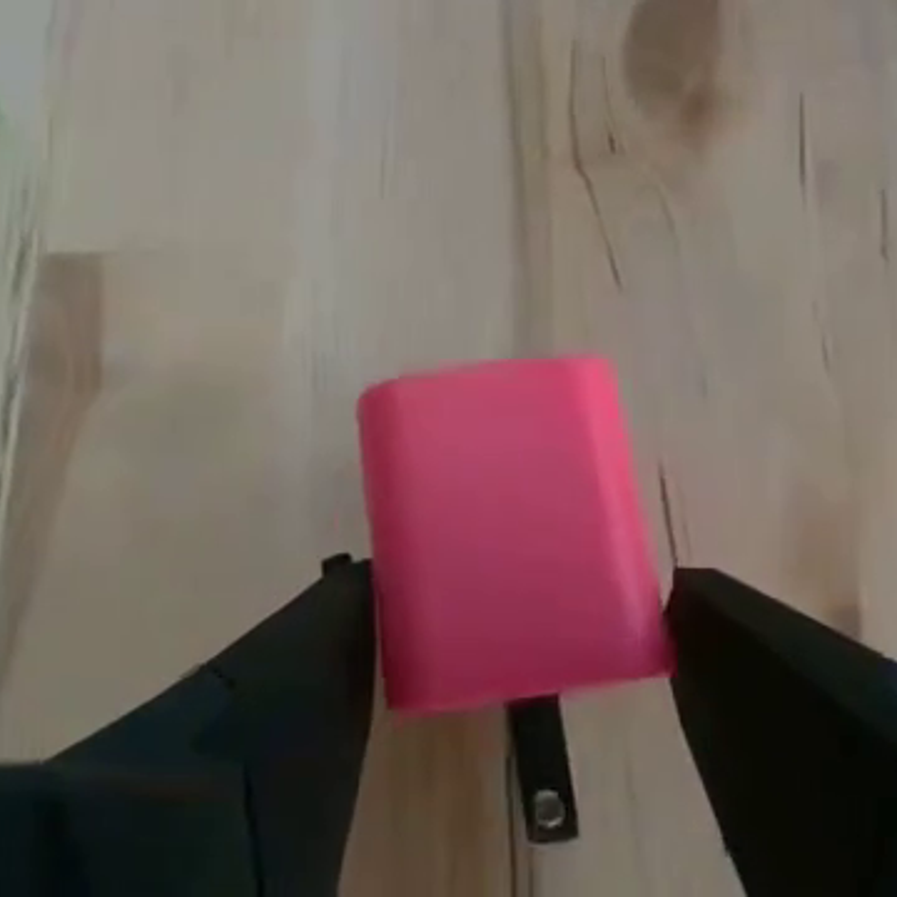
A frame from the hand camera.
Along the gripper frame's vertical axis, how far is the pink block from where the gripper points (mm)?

14 millimetres up.

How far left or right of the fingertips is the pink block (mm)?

4 millimetres to the left.

